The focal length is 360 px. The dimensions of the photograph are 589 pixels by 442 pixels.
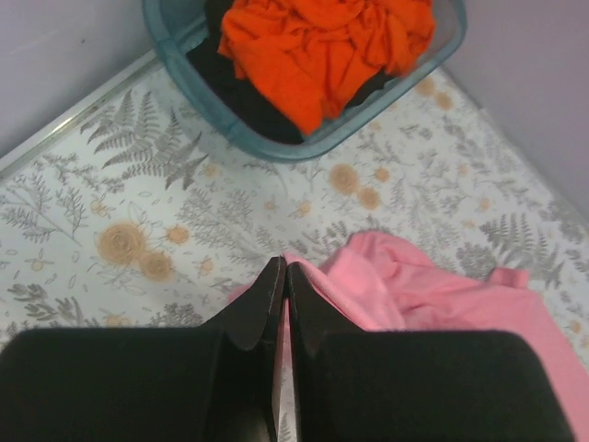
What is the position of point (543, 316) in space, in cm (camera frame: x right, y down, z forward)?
(35.9, 12.9, 49.9)

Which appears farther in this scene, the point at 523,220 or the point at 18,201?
the point at 523,220

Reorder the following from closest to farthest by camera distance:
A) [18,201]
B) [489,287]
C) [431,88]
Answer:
[18,201], [489,287], [431,88]

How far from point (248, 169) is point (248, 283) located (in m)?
0.13

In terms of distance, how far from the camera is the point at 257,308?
91mm

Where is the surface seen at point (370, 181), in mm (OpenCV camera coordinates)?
(106, -54, 462)

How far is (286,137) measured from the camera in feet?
1.31

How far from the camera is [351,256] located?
426 millimetres

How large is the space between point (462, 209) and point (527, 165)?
0.15 meters

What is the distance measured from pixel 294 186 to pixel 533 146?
39.7cm

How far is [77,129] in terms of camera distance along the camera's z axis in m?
0.38

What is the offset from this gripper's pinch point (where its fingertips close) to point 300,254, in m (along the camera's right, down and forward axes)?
(0.017, 0.017, 0.269)

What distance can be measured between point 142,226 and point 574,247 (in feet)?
2.02

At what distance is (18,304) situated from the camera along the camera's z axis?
1.091 ft

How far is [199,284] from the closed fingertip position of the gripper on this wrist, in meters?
0.25

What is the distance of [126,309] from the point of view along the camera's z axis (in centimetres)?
35.7

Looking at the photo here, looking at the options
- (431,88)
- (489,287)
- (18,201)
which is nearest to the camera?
(18,201)

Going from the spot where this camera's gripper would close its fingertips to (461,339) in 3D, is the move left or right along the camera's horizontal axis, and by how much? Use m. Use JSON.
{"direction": "right", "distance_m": 0.017}

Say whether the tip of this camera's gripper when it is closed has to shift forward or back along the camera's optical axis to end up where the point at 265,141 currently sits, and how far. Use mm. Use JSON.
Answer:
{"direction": "forward", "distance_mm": 190}

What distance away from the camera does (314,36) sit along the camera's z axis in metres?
0.41

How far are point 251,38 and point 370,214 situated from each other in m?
0.24

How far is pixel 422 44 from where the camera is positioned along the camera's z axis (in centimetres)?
47.1

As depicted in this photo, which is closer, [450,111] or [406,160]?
[406,160]

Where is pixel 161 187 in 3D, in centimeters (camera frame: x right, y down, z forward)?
(-13.5, -4.0, 38.8)

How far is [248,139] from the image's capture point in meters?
0.34

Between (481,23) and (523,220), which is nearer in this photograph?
(481,23)

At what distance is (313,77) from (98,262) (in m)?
0.31
